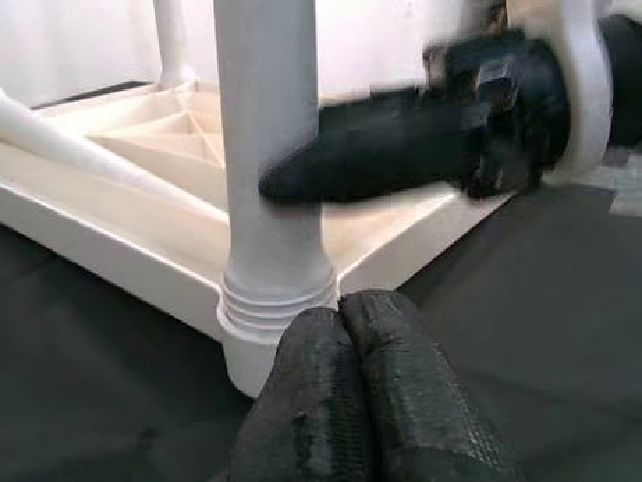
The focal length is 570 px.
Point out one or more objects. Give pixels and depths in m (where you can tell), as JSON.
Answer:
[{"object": "loose leg", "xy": [36, 138]}, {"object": "socket", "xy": [275, 305], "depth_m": 0.220}]

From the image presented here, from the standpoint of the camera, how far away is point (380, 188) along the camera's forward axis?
0.618 feet

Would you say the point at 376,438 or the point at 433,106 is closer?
the point at 376,438

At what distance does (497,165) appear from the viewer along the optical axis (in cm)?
19.9

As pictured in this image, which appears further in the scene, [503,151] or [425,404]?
[503,151]

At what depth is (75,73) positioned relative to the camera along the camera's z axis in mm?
754

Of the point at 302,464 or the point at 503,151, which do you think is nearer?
the point at 302,464

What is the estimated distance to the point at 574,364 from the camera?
0.258 m

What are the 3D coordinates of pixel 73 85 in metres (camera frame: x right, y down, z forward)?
(-0.330, -0.207, 0.756)

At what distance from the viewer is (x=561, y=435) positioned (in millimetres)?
217

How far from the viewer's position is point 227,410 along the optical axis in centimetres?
22.7

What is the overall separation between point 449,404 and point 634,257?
0.344m

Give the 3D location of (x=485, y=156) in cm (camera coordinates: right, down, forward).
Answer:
(5.5, -2.8, 19.2)

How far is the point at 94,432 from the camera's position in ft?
0.717

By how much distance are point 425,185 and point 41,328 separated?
0.213m

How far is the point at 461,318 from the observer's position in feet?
0.960

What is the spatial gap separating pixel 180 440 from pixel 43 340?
0.358 ft

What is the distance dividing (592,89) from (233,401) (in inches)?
6.92
